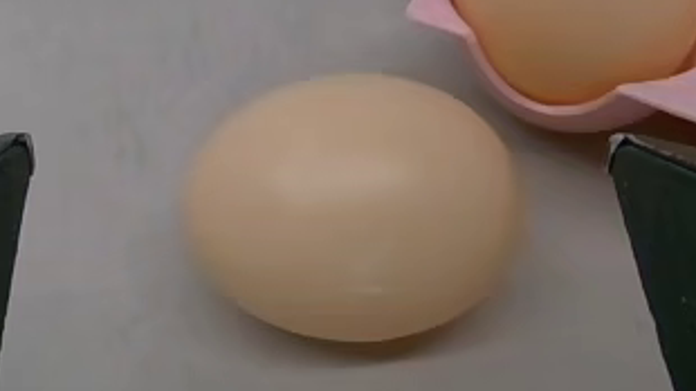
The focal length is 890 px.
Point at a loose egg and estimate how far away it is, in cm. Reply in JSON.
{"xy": [351, 210], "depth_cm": 11.3}
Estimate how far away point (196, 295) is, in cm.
13.3
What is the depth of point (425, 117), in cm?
12.0
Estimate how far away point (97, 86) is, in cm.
16.4
